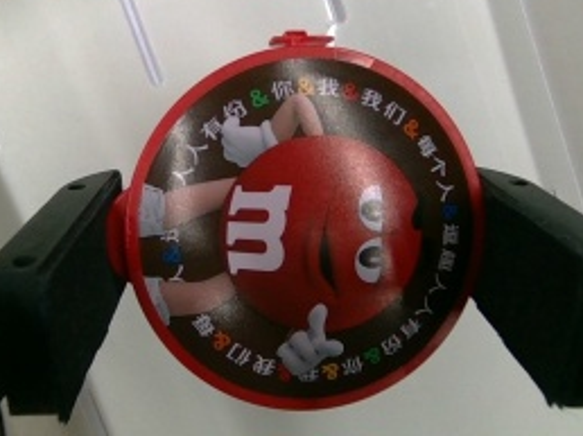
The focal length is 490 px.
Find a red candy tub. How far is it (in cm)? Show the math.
Location: (303, 233)
Edges: (177, 355), (433, 100)
Size in the image = sqrt((433 - 177)^2 + (355 - 100)^2) = 361 px
Real size ≈ 5.7 cm
Distance from the camera = focal length * real size / size in the image = 490 * 5.7 / 361 = 7.7 cm
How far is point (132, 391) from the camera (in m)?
0.159
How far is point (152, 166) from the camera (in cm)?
7.6
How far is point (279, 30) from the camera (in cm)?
16.0
